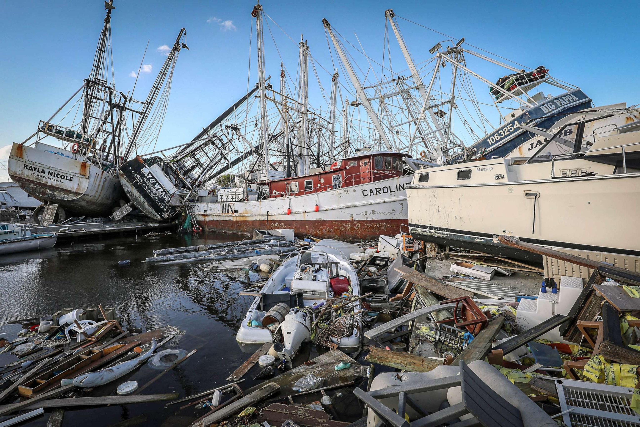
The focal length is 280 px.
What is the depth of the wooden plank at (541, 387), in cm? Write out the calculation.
Opposite edges: (528, 383), (557, 395)
Physical size ≈ 31.8 cm
Size in the image = √((557 - 528)² + (395 - 383)²) = 31 px
Depth = focal length × physical size / size in the image = 280 × 31.8 / 31 = 287.2 cm
